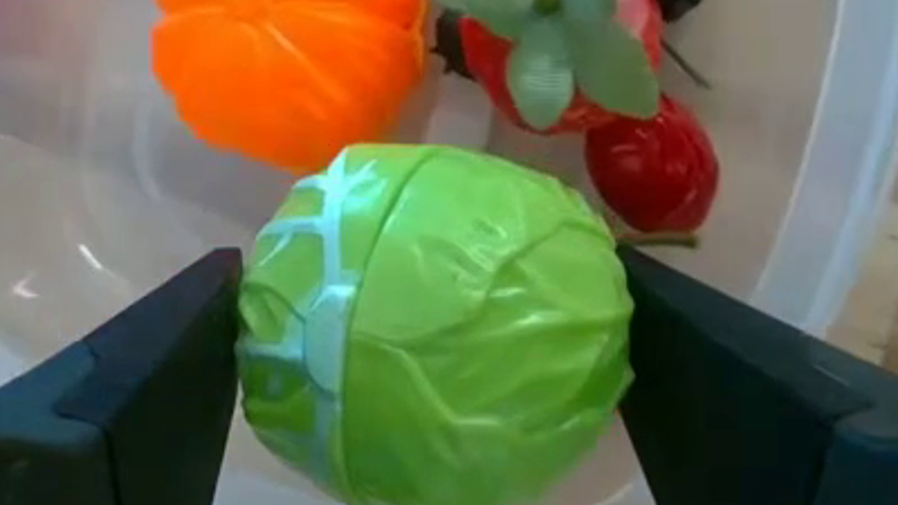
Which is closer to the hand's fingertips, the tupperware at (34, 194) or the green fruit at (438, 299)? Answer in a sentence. Between the tupperware at (34, 194) and the green fruit at (438, 299), the end effector is closest to the green fruit.
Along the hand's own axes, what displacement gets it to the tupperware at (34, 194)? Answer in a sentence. Measured from the fingertips in the gripper's own frame, the tupperware at (34, 194) lies 0.099 m left, 0.023 m down and 0.085 m forward.
